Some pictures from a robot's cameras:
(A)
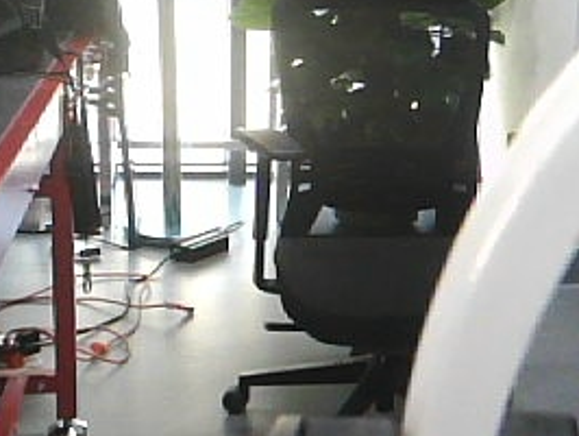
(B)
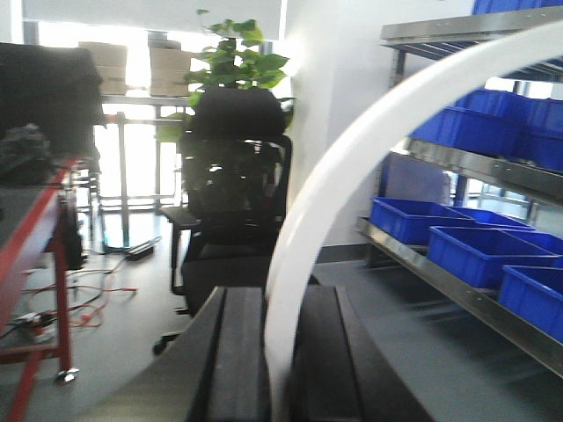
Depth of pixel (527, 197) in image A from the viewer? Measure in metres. approx. 0.08 meters
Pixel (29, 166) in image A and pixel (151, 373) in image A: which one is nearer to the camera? pixel (29, 166) in image A
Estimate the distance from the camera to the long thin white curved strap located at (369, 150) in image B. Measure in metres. approx. 0.08 meters
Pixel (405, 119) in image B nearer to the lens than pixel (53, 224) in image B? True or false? true
